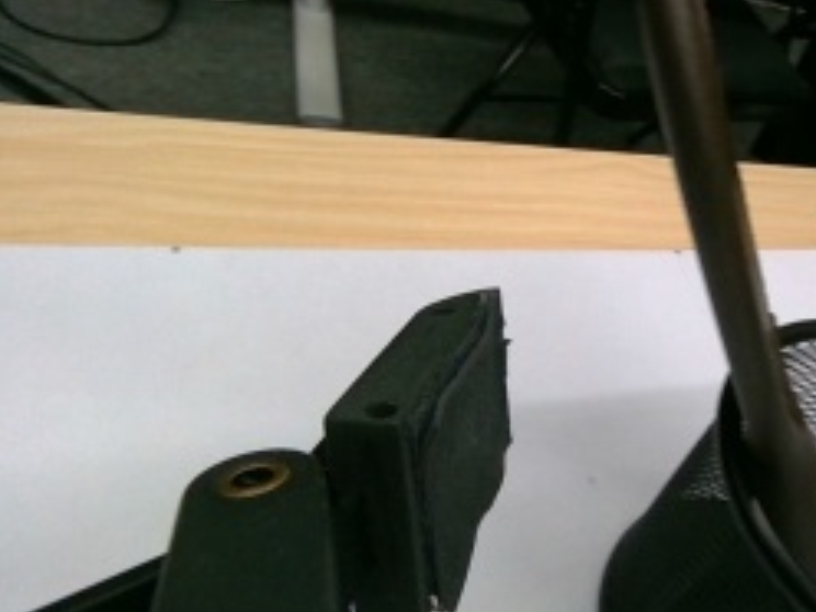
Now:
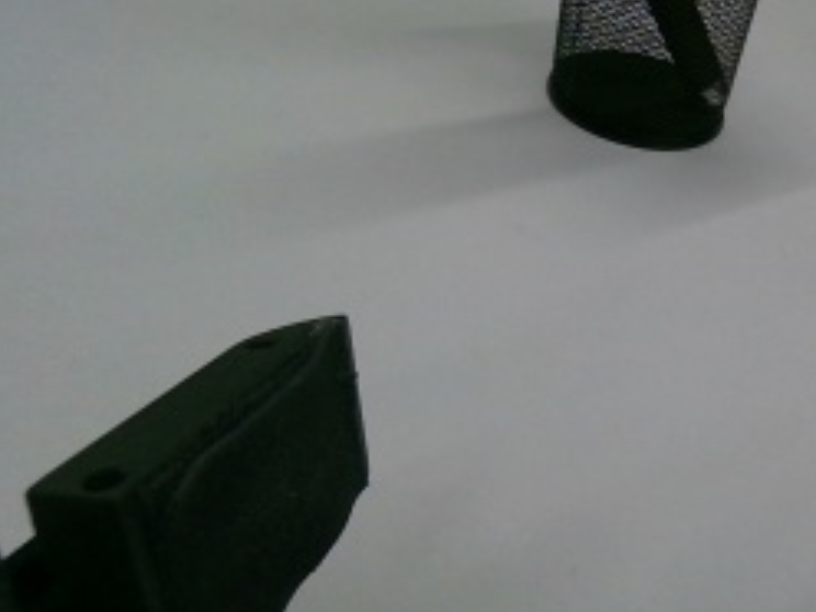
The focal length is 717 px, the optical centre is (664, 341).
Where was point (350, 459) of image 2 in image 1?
on the gripper
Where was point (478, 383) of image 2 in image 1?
out of view
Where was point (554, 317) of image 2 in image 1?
out of view
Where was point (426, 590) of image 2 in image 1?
out of view
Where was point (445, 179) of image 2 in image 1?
out of view
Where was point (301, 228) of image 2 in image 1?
out of view
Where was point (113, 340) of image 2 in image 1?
out of view
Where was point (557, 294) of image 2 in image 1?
out of view
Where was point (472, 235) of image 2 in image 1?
out of view
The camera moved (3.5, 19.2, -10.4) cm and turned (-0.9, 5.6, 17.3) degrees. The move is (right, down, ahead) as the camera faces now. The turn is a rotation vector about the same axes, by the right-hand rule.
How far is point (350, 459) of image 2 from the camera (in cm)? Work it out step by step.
Match in image 1: it moves with the camera, so can't triangulate
Depth by eye ≈ 9.0 cm
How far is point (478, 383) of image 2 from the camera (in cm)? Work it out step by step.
Match in image 1: out of view, so can't triangulate
Depth by eye ≈ 19.7 cm
